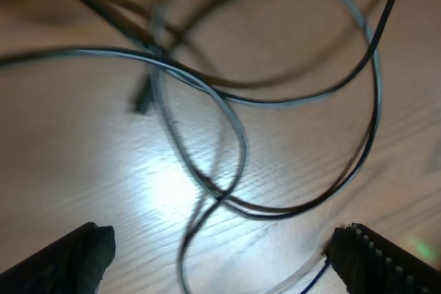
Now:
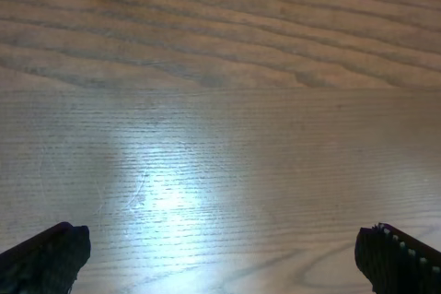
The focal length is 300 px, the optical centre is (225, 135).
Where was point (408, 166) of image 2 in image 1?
[279, 109]
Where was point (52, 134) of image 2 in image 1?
out of view
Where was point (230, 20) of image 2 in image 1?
out of view
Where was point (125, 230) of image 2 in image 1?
out of view
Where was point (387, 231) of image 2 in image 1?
on the gripper
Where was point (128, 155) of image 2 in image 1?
out of view
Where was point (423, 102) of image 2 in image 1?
[236, 13]
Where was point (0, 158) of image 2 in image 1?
out of view
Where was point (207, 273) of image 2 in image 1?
out of view
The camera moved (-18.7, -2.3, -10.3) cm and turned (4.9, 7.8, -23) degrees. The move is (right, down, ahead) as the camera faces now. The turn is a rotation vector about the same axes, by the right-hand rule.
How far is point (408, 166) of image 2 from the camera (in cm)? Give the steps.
Same point in image 1: (279, 109)
Lens distortion: small
Without the rotation = (279, 109) rotated by (-4.9, -7.8, 23) degrees = (239, 149)
Disparity in x = 239 - 408 = -169 px
Pixels from centre = 239 - 225 = 14 px
Depth = (focal length * move right - pixels from centre * move ahead) / disparity = (300 * (-18.7) - 14 * (-10.3)) / (-169) = (-5610 - (-144.2)) / (-169) = -5465.8 / (-169) = 32.3 cm
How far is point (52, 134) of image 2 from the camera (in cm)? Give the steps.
Same point in image 1: out of view, so can't triangulate
Estimated depth: about 21.4 cm
